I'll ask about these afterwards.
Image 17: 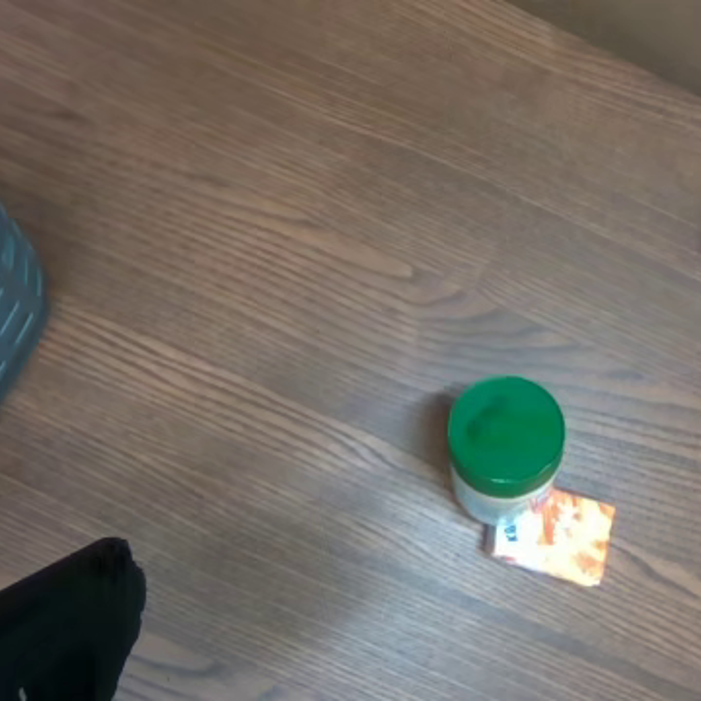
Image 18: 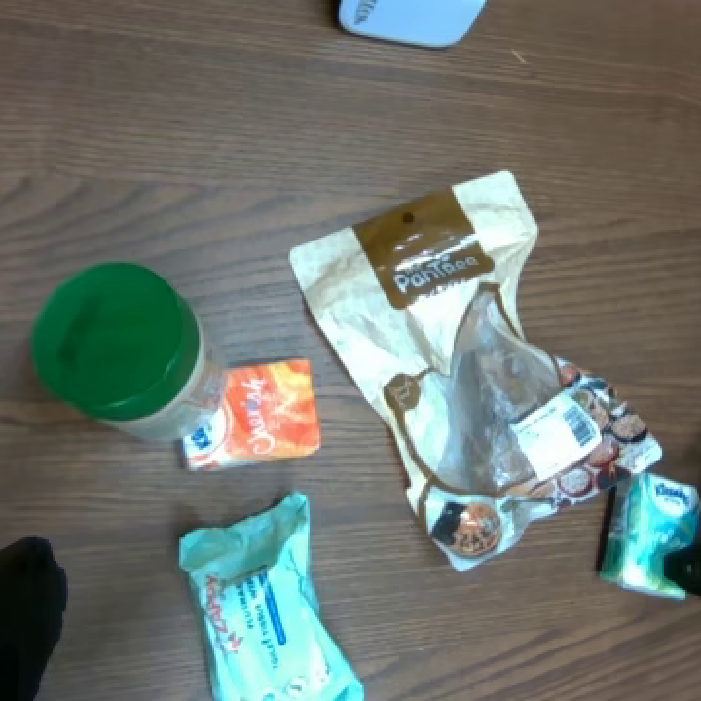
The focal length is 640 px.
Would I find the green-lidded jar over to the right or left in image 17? Right
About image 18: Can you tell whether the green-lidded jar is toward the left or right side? Left
